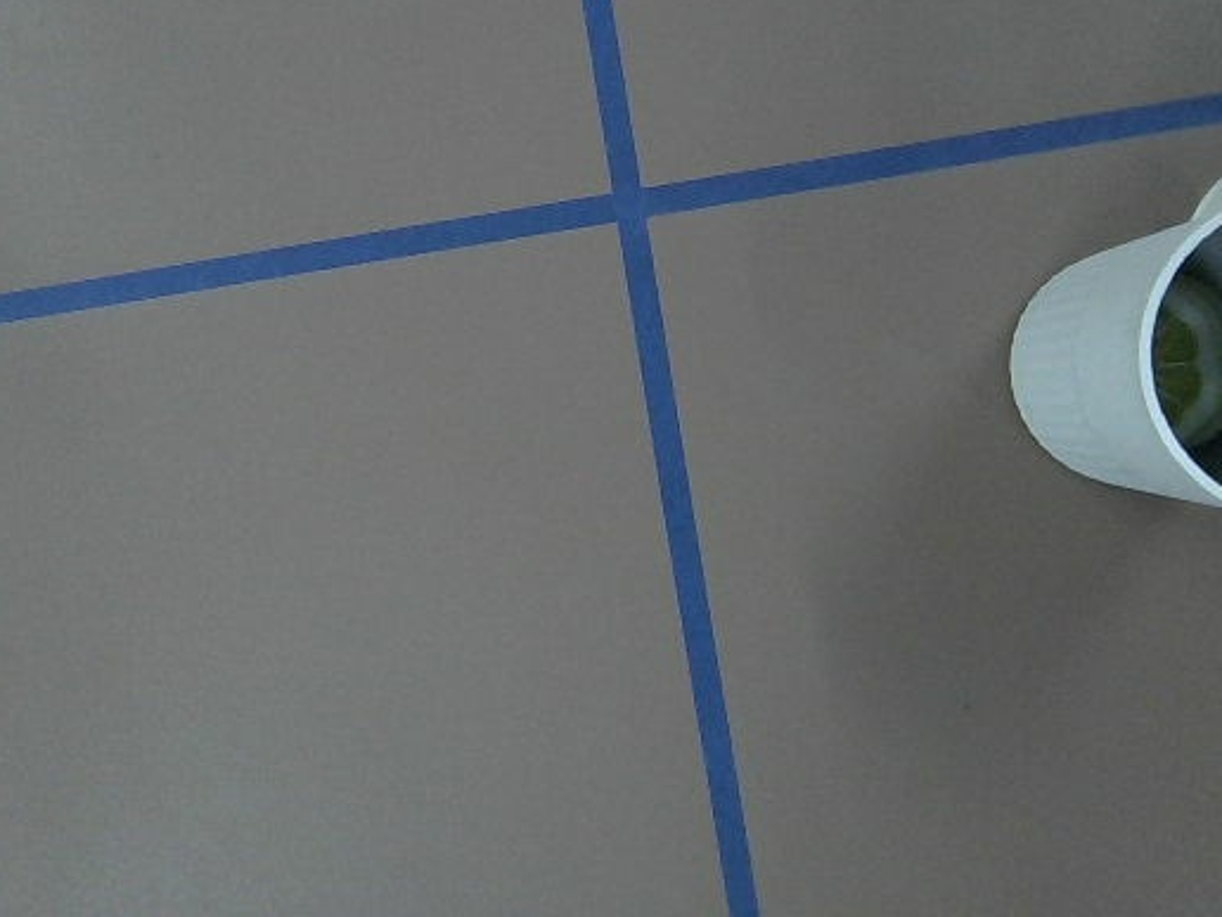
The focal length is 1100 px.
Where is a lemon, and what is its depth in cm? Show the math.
Pixel: (1187, 361)
Opposite edges: (1201, 280), (1201, 446)
Size in pixels = 446 − 280 = 166 px
True size ≈ 5.3 cm
Depth = focal length × true size / size in pixels = 1100 × 5.3 / 166 = 35.1 cm
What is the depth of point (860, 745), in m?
0.365
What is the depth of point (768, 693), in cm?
36.7
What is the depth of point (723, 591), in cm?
36.9
